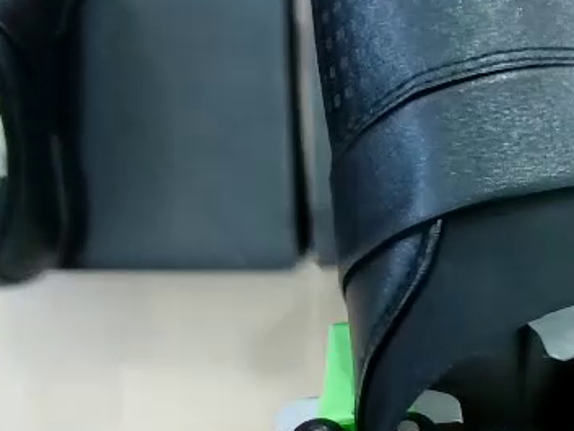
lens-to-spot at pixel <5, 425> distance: 15.4 in
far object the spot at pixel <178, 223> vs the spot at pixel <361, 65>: the spot at pixel <178, 223>
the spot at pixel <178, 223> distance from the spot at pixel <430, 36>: 9.7 in
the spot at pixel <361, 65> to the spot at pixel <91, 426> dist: 14.3 in
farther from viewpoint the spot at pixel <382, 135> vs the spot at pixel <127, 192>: the spot at pixel <127, 192>
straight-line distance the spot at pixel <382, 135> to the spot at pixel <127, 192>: 9.9 in
